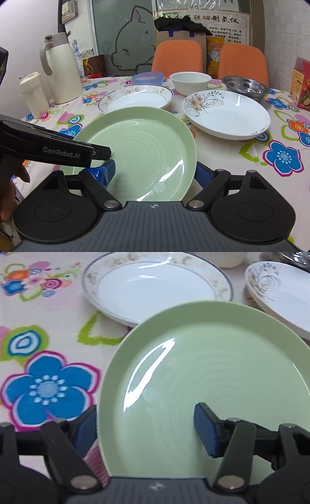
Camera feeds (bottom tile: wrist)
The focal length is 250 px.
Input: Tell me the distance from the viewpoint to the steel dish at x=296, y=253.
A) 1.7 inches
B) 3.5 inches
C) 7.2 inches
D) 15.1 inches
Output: D) 15.1 inches
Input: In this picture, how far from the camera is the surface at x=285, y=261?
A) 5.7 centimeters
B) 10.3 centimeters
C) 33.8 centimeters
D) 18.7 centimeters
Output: C) 33.8 centimeters
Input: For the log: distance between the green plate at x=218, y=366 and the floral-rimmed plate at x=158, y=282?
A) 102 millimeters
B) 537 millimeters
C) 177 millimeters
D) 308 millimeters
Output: C) 177 millimeters
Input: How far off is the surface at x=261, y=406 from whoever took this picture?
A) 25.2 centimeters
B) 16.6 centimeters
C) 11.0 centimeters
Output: B) 16.6 centimeters
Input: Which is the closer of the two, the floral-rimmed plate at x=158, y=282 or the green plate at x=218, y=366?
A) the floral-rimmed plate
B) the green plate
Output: B) the green plate
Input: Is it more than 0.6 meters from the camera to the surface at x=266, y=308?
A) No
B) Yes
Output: A) No
